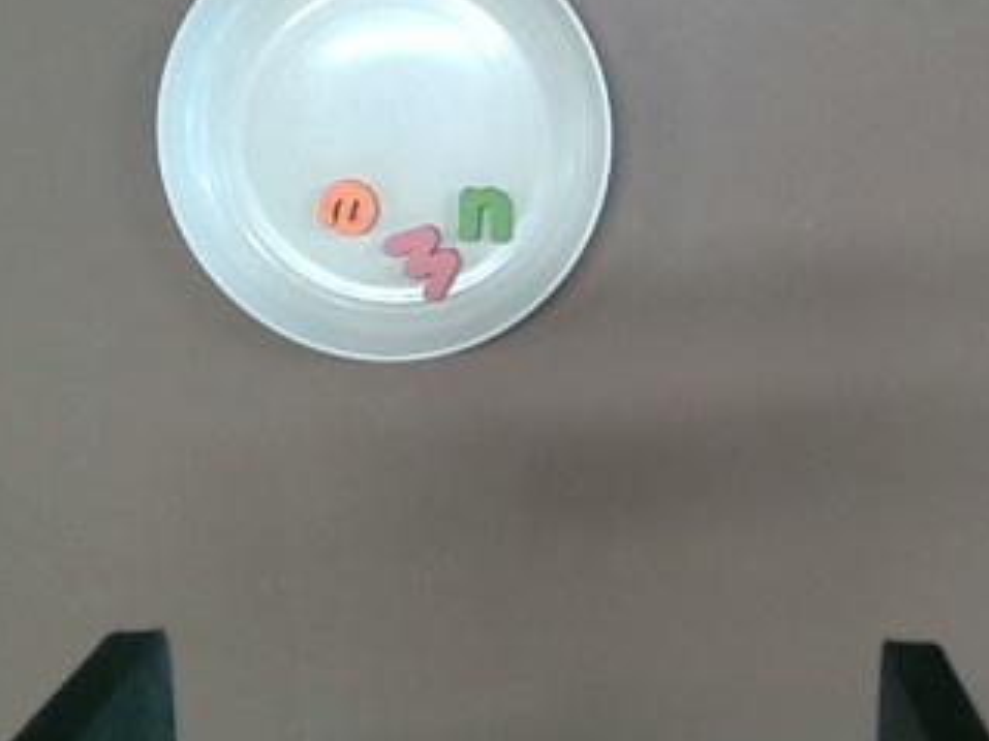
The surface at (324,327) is 16mm above the table.
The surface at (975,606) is 0mm above the table.
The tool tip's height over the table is 389mm.
